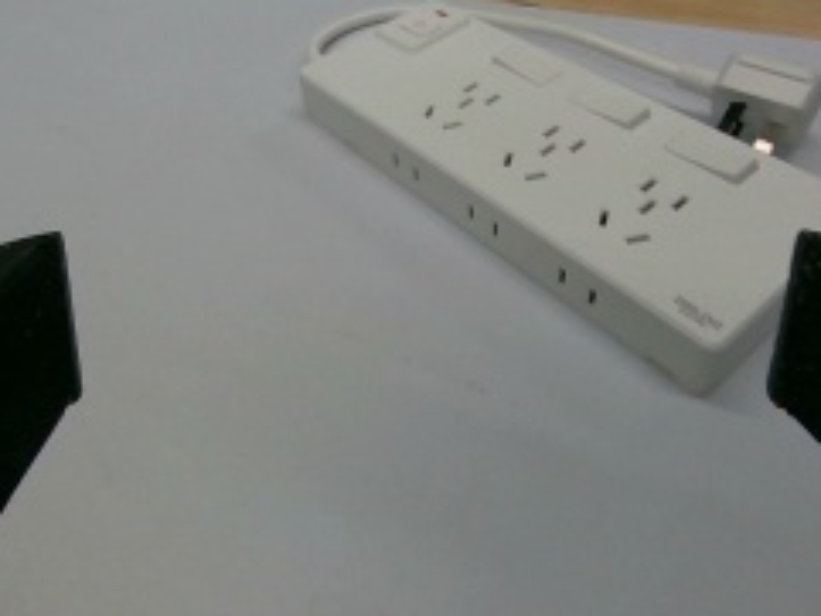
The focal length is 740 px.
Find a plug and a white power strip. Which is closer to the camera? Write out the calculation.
Plug: pixel (768, 93), depth ≈ 27.5 cm
White power strip: pixel (638, 209), depth ≈ 25.0 cm
Comparison: 25.0 < 27.5
Closer to the camera: white power strip
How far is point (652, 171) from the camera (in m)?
0.261
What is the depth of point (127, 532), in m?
0.216
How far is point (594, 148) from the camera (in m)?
0.274
